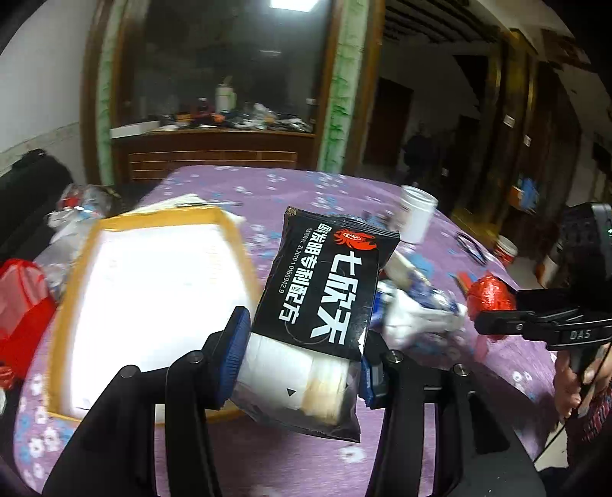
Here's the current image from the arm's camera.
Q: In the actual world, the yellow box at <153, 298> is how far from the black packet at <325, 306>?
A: about 24.2 cm
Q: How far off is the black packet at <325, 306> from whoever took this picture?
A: about 9.3 cm
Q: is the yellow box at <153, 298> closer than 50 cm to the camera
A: yes
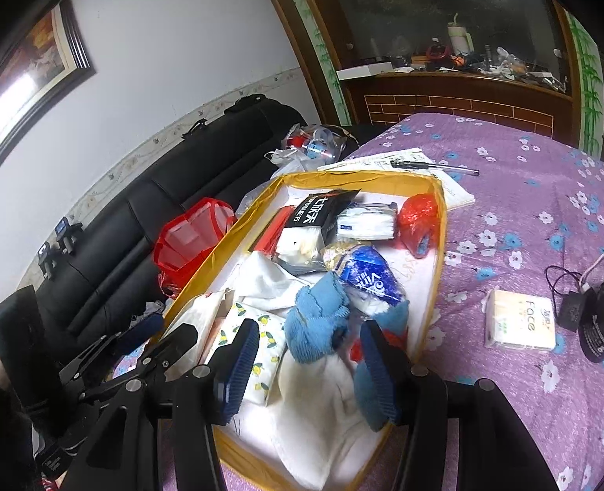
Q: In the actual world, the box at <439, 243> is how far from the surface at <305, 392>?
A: about 15.3 cm
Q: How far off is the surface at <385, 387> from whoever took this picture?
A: about 7.1 cm
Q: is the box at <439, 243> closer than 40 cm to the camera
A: yes
